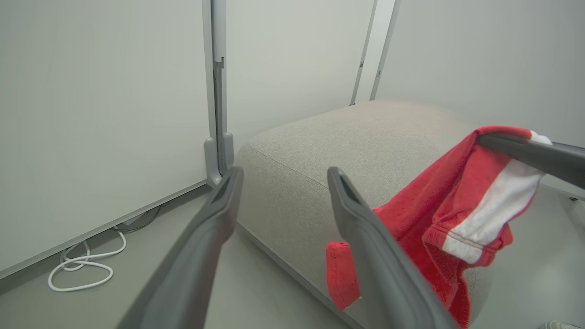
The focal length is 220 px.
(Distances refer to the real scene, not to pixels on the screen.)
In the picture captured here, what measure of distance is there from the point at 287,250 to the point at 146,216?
0.533 m

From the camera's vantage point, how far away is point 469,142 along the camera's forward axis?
170 millimetres

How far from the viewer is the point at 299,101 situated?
1095 millimetres

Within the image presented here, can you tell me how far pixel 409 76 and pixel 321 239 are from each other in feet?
4.062

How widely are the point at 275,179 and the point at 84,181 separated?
1.564 feet

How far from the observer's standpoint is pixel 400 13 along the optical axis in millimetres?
1206

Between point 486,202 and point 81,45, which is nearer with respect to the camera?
point 486,202

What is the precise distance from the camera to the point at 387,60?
134.1 centimetres

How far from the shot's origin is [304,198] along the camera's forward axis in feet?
1.395

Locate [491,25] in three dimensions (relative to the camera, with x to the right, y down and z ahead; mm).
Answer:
(911, -608, 972)

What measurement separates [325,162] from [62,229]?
2.160ft

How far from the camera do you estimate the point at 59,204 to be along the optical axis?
0.497m

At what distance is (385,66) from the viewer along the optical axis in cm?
136.2

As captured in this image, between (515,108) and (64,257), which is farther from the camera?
(515,108)

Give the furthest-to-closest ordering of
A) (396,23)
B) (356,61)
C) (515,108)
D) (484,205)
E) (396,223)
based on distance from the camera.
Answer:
(356,61)
(396,23)
(515,108)
(396,223)
(484,205)

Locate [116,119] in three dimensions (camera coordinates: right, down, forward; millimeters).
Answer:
(-431, -96, 532)

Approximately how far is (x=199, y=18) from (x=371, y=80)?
1161 mm

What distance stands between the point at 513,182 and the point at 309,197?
0.303 m

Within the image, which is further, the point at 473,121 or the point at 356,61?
the point at 356,61

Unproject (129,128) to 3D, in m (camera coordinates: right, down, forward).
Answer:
(-0.421, -0.077, 0.563)

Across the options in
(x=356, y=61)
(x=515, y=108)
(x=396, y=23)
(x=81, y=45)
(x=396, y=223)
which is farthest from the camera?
(x=356, y=61)

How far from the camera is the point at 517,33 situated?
0.924 m

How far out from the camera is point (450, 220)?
16.3 centimetres
